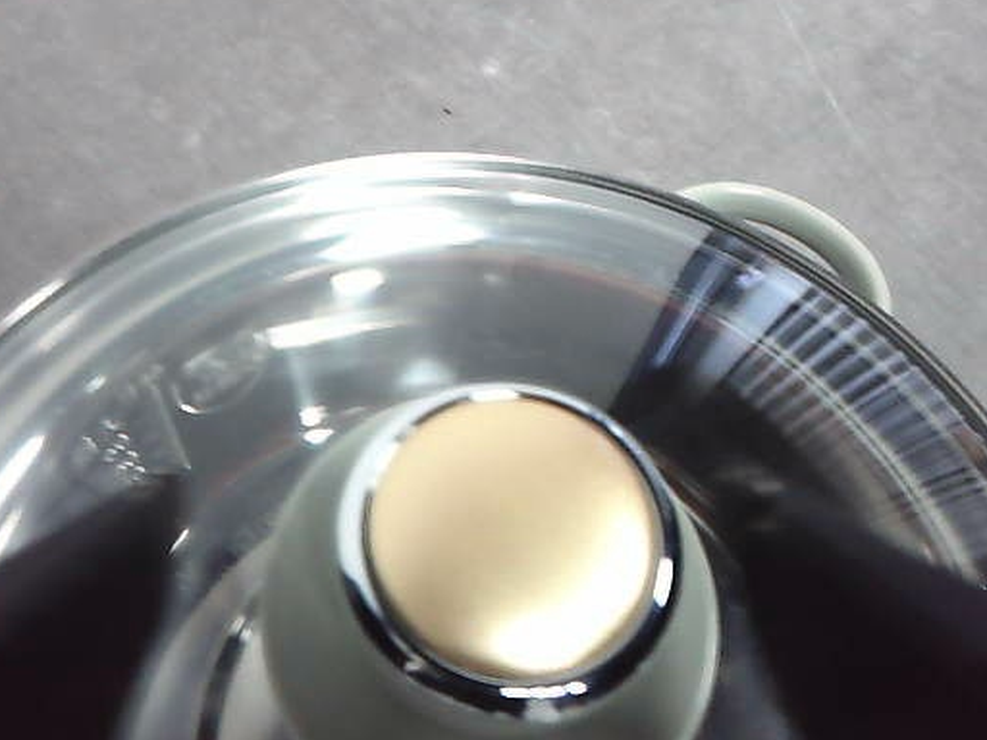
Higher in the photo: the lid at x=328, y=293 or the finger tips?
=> The lid at x=328, y=293
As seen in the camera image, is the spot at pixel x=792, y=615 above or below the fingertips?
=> Below
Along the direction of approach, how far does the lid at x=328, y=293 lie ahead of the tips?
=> 95 millimeters
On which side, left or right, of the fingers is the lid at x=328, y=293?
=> Left
